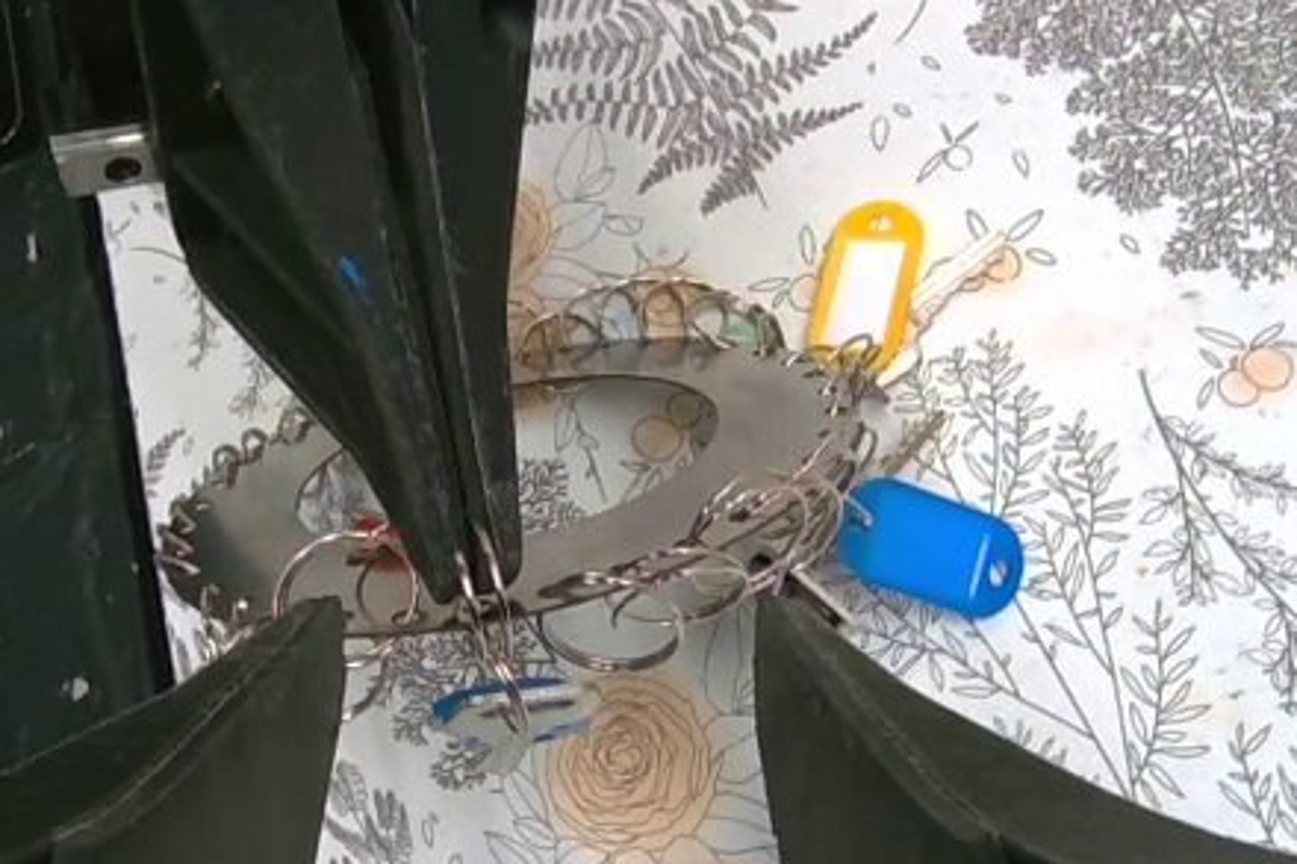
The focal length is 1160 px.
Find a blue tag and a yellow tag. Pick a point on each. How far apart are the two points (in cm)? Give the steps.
Blue tag: pixel (924, 547), depth ~ 24.0 cm
Yellow tag: pixel (871, 260), depth ~ 28.3 cm
Gap across the image ~ 6.7 cm
Depth gap = 28.3 - 24.0 = 4.3 cm
Distance = sqrt(gap across the image**2 + depth gap**2) = sqrt(6.7**2 + 4.3**2) = 8.0 cm
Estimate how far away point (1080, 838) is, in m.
0.073
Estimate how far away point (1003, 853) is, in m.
0.070
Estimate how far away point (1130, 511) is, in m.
0.248
